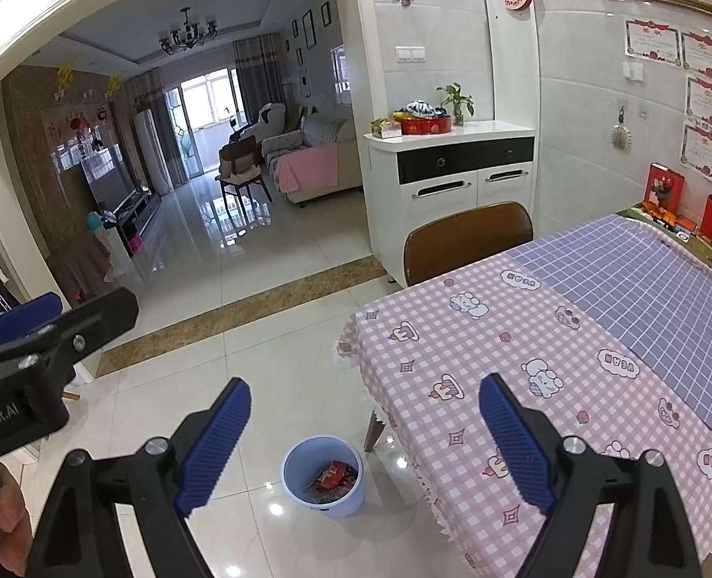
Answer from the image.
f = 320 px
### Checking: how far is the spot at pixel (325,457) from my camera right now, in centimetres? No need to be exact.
97 centimetres.

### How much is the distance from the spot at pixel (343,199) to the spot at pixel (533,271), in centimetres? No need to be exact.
268 centimetres.

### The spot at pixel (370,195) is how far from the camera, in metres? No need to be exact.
1.77 metres.

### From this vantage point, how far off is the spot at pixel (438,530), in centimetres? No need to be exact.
81 centimetres.

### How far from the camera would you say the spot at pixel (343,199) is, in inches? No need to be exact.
124 inches.

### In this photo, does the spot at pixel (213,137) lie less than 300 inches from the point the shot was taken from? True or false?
True.

